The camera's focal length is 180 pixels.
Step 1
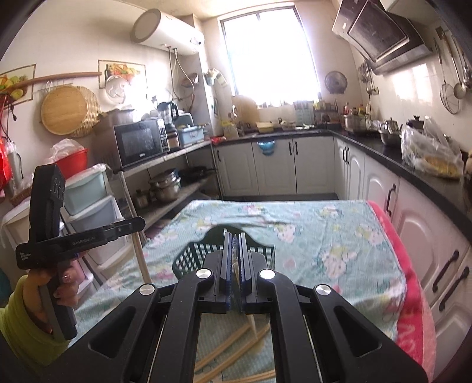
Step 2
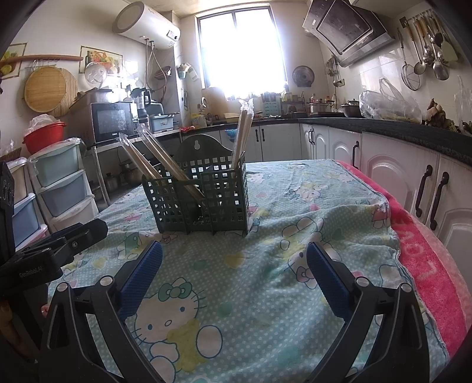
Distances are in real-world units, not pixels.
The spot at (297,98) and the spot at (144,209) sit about 2.20 metres from each other.
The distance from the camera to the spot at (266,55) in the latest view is 1.92 metres.
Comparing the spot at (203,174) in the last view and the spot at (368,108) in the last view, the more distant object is the spot at (368,108) in the last view.
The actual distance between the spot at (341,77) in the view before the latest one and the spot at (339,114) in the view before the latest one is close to 0.49 metres.
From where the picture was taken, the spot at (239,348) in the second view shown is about 0.12 metres away.
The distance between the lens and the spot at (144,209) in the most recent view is 0.43 metres.
